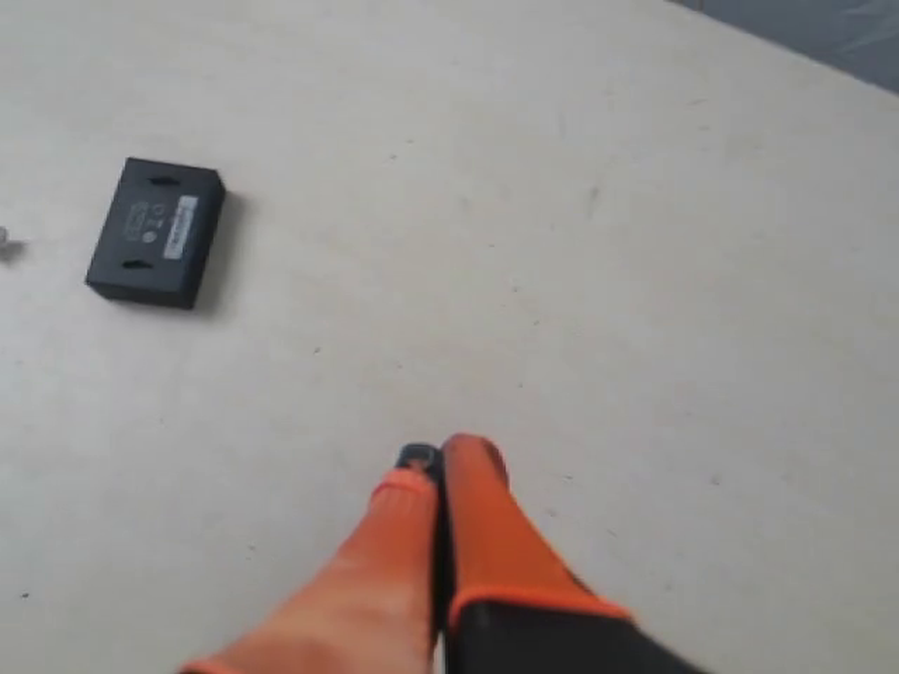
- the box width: 6.0 centimetres
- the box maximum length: 8.5 centimetres
